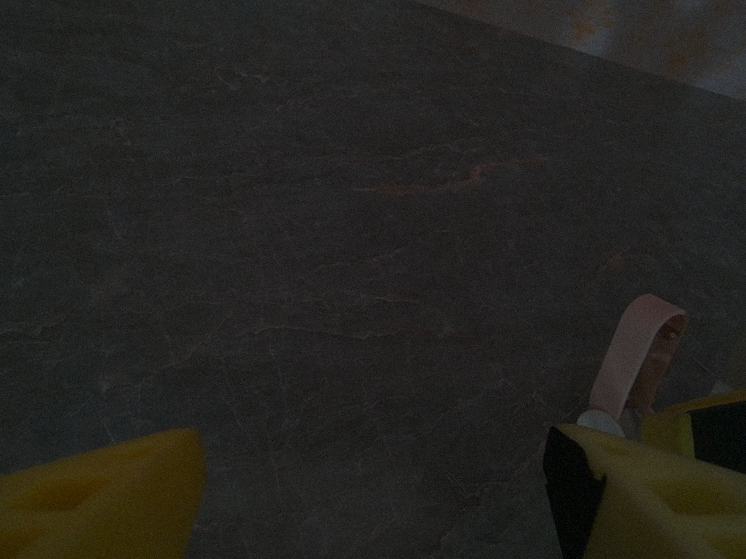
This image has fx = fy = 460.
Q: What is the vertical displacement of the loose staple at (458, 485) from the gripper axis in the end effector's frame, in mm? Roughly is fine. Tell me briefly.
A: Just 86 millimetres down.
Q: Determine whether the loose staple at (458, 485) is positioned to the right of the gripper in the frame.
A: yes
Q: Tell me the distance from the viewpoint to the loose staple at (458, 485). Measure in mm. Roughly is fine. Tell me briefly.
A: Close to 188 millimetres.
